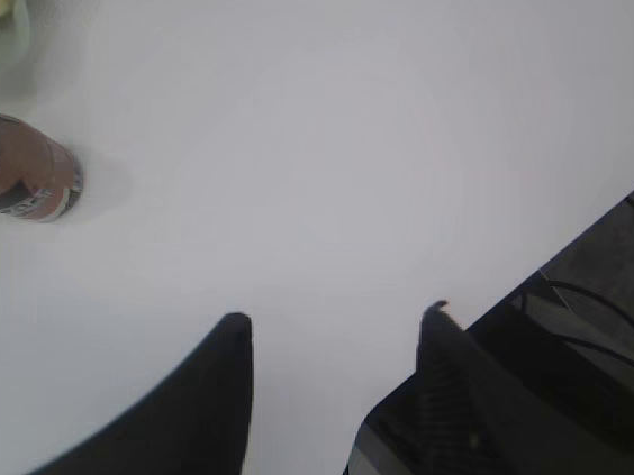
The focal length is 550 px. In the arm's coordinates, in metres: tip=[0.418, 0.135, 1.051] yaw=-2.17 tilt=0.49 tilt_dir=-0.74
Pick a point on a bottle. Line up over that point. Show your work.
Bottle: at (21, 174)
Going straight down, the gripper lands at: (300, 293)
Gap right in the image ≈ -0.164 m
Gap up in the image ≈ 0.071 m
Image right, in the arm's axes = (cos(yaw), sin(yaw)) = (cos(-2.17), sin(-2.17)) = (-0.564, -0.826)
Image up, in the arm's axes = (-sin(yaw), cos(yaw)) = (0.826, -0.564)
Move = gap right × image right + gap up × image up = -0.164 × (-0.564, -0.826) + 0.071 × (0.826, -0.564) = (0.151, 0.095) m
New position = tip + move = (0.418, 0.135) + (0.151, 0.095) = (0.569, 0.230) m
Distance to move = √(0.151² + 0.095²) = 0.178 m
Lined up to begin with (within 0.02 m)? 0.178 ≥ 0.02, so no
